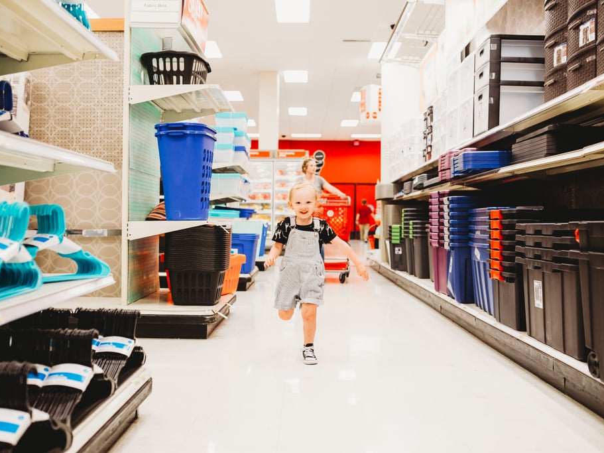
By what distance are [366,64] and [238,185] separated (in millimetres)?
5905

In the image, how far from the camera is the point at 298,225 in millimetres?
2572

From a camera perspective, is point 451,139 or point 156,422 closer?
point 156,422

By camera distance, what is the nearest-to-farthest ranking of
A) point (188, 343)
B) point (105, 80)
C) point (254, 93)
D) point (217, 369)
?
point (217, 369)
point (188, 343)
point (105, 80)
point (254, 93)

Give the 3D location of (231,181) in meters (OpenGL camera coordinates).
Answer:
(-0.78, 0.49, -4.77)

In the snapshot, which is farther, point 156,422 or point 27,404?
point 156,422

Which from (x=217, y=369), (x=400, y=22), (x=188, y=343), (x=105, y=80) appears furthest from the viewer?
(x=400, y=22)

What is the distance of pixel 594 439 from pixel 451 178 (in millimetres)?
2246

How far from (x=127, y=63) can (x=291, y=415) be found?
244 centimetres

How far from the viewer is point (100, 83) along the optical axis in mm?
3158

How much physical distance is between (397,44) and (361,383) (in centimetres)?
526

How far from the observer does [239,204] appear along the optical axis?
353 inches

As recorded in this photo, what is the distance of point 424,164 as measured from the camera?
4.51m

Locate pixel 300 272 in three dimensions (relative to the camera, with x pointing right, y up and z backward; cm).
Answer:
(-1, -26, -247)

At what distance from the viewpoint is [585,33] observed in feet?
6.56

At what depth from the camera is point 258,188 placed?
1014cm

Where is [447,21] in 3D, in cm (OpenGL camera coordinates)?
(136, 192, -412)

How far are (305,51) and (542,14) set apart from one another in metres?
6.11

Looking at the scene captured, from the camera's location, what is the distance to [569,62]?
2.13 meters

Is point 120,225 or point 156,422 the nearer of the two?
point 156,422

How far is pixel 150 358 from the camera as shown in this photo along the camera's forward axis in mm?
2313

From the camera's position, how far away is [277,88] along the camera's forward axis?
10.3 meters

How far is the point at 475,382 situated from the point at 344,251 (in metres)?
1.02
